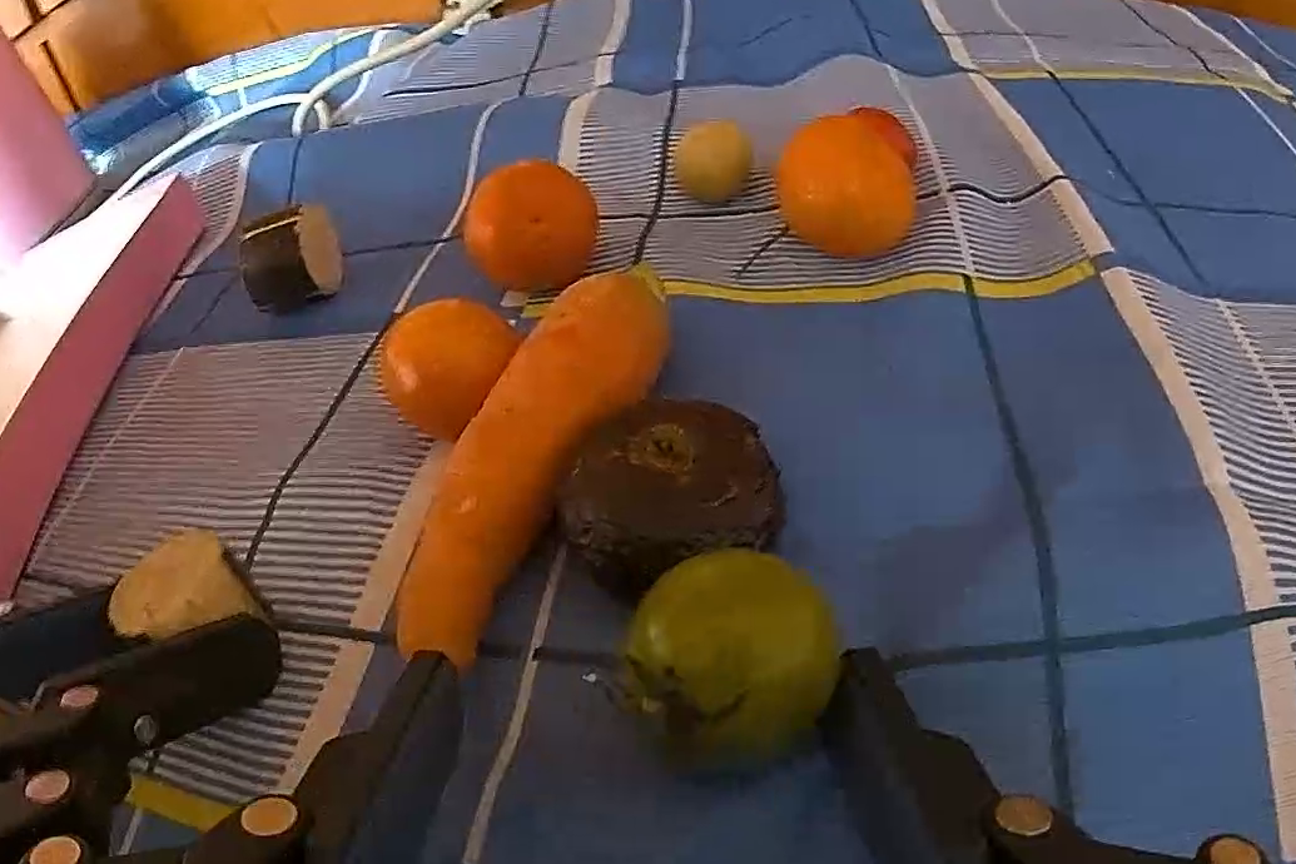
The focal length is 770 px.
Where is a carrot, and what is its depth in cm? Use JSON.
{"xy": [535, 462], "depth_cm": 14.8}
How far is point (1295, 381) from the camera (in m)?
0.141
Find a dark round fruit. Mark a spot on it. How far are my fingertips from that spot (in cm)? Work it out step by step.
Where the fingertips would meet: pixel (647, 670), depth ≈ 12.9 cm
Dark round fruit: pixel (673, 493), depth ≈ 13.3 cm
Ahead = object depth − fingertip depth = 13.3 − 12.9 = 0.4 cm
Right of the fingertips ≈ 0.4 cm
Down from the fingertips ≈ -3.0 cm
Distance = √(ahead² + right² + down²) = √(0.4² + 0.4² + (-3.0)²) = 3.1 cm
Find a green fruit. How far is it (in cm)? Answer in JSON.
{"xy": [735, 669], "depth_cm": 10.1}
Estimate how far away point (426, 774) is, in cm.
9.4
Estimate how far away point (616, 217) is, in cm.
24.5
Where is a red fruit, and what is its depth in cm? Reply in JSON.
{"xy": [888, 130], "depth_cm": 20.1}
